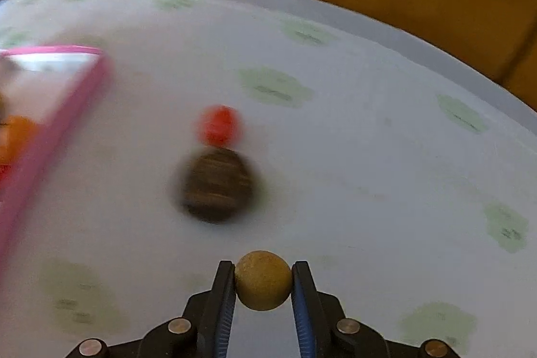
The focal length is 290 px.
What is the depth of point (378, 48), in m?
0.265
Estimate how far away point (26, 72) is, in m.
0.227
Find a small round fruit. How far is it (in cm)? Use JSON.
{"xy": [262, 280], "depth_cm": 10.7}
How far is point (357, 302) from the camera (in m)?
0.158
